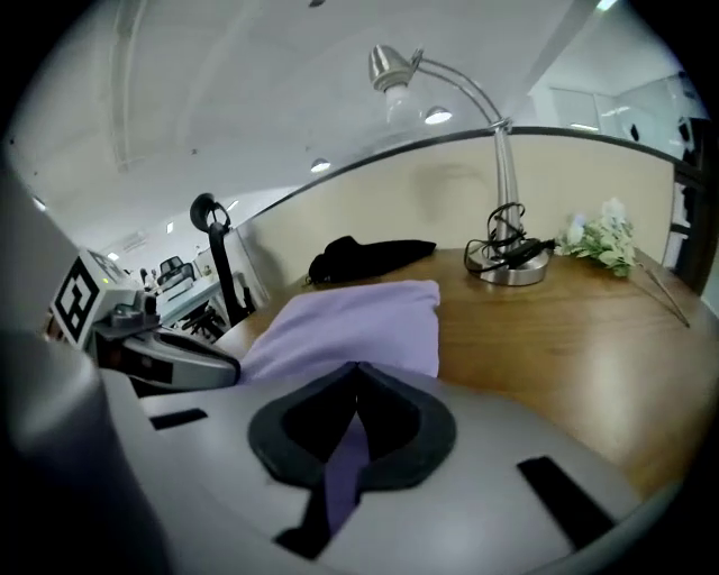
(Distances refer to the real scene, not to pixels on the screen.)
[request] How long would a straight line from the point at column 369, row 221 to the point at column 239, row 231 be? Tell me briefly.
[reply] roughly 0.813m
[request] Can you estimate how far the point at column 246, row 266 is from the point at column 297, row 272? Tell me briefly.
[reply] 0.504m
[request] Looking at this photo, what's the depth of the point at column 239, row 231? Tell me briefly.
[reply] Looks like 0.842m.
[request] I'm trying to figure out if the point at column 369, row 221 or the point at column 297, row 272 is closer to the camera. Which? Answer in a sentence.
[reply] The nearer one is the point at column 369, row 221.
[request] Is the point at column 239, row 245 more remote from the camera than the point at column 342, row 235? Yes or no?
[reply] yes
